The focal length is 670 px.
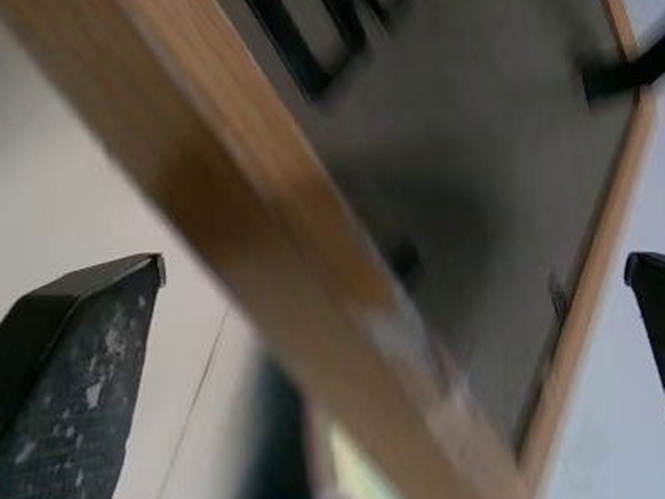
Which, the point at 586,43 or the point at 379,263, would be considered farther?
the point at 586,43

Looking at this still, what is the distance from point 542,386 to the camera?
6.47 inches

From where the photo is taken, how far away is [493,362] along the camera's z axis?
0.469 ft

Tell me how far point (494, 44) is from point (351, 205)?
83 mm

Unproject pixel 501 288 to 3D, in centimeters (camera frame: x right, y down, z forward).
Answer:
(3.8, 0.9, 15.1)

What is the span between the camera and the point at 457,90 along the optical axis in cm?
14.4

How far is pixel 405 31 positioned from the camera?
0.441 feet

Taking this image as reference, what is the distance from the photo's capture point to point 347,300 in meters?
0.099

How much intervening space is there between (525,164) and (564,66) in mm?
44

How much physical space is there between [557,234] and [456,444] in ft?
0.285

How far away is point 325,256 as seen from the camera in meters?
0.097

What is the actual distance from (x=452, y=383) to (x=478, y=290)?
30mm

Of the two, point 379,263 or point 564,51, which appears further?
point 564,51

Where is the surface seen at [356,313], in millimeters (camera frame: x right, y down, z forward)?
(4, 9, 100)

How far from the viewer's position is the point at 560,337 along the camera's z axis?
174 millimetres

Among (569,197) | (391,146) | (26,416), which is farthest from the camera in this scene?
(569,197)

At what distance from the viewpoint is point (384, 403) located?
0.113 m

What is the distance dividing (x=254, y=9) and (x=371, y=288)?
46 mm

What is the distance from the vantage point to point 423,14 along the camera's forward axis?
13.5cm

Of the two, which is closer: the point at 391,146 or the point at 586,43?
the point at 391,146

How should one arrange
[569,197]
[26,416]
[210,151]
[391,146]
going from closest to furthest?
[26,416]
[210,151]
[391,146]
[569,197]

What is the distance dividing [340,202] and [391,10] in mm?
44

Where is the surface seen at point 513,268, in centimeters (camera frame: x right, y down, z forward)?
(4.3, 0.4, 15.9)
